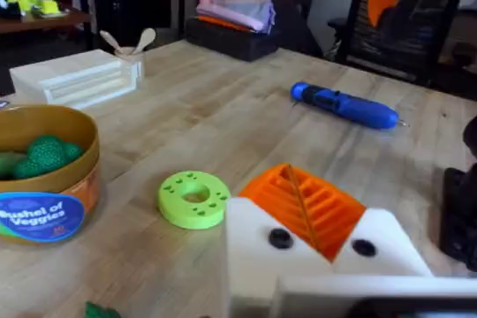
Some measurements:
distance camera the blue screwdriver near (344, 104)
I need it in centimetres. 62cm
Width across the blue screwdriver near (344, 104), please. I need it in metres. 0.05m
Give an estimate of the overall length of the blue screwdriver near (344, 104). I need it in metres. 0.21m
